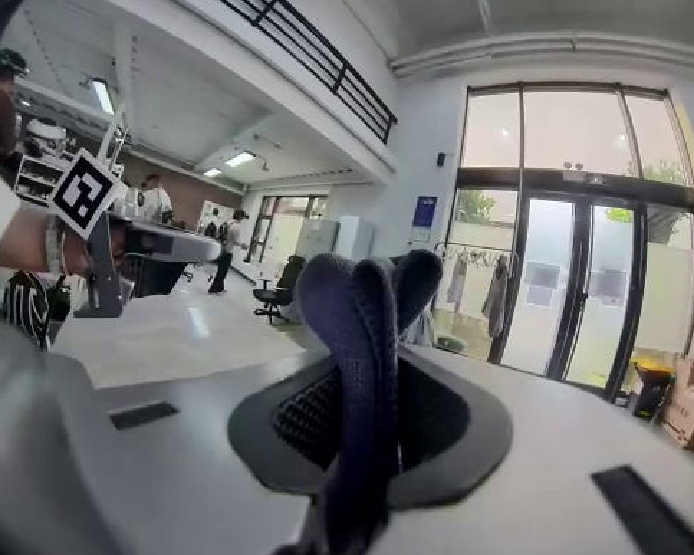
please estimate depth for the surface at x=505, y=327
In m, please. 2.18 meters
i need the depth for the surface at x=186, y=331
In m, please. 0.60 meters
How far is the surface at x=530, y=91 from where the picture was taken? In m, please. 1.79 meters
